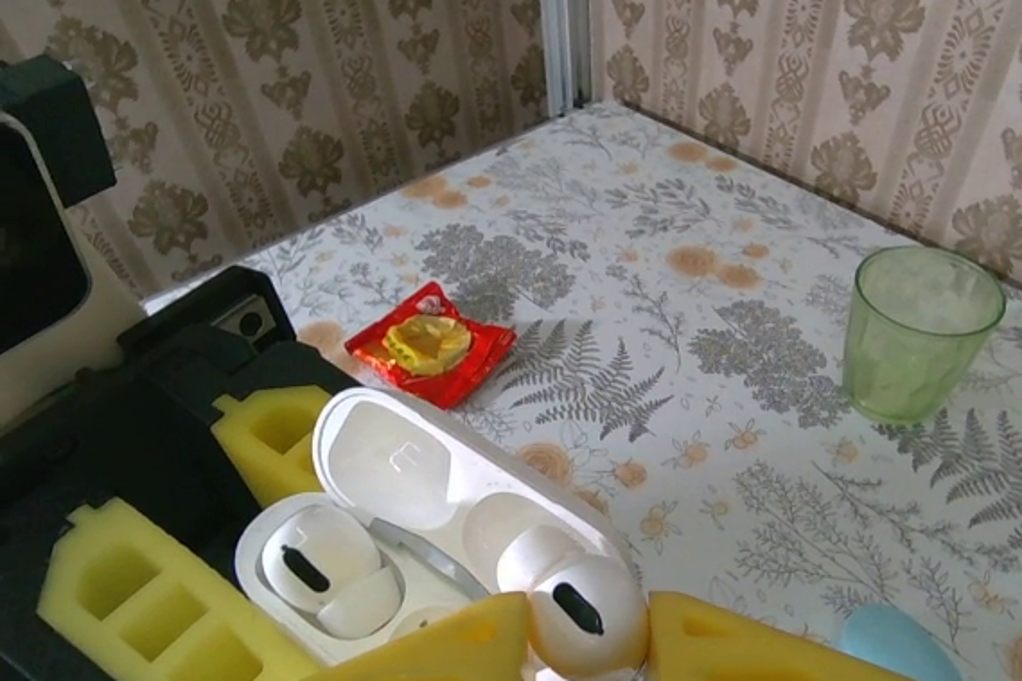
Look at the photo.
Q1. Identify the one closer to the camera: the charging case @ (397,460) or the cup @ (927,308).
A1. the charging case

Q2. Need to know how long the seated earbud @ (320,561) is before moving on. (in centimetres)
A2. 2.1 cm

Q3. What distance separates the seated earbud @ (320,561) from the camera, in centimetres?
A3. 10.4 cm

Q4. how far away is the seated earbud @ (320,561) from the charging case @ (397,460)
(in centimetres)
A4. 2.0 cm

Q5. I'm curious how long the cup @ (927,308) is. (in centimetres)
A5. 10.9 cm

